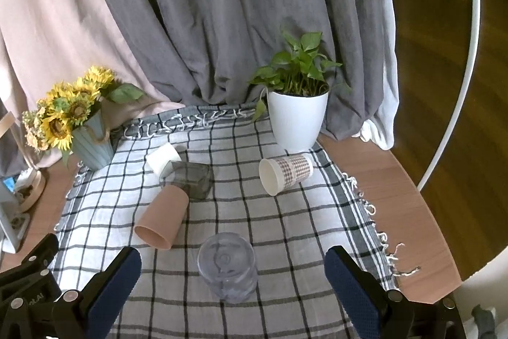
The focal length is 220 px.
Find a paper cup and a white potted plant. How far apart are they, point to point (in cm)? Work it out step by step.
Paper cup: at (280, 174), depth ≈ 40.0 cm
White potted plant: at (294, 80), depth ≈ 44.7 cm
Offset in the image plane ≈ 21.8 cm
Depth offset = 44.7 - 40.0 = 4.7 cm
Distance = √(offset in the image plane² + depth offset²) = √(21.8² + 4.7²) = 22.3 cm
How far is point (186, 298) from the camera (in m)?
0.320
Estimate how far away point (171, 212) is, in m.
0.380
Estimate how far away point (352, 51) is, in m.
0.366
